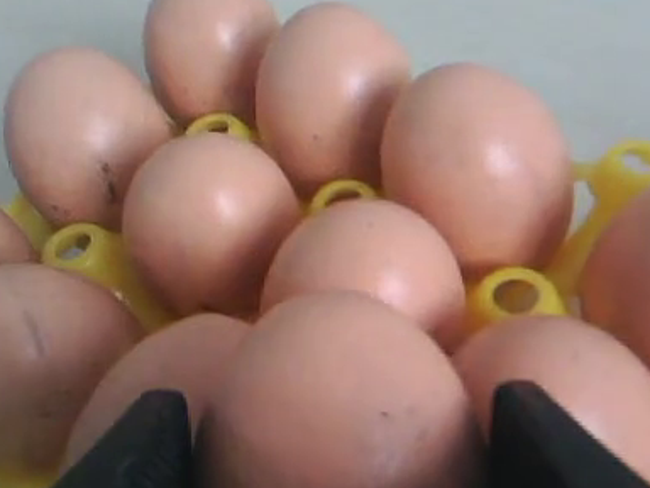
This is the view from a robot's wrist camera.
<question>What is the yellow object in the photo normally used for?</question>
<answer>It is normally used to hold and transport eggs while keeping them separated.</answer>
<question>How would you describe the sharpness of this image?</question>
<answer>Somewhat soft and slightly blurry.</answer>
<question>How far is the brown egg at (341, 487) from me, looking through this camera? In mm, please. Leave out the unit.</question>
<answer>100</answer>
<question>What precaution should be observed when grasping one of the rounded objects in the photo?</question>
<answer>Grip it gently and evenly, as its shell may crack under excessive pressure.</answer>
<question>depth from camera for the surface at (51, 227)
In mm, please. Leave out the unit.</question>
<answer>225</answer>
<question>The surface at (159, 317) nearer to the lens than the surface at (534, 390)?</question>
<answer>No</answer>
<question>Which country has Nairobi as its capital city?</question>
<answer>Kenya.</answer>
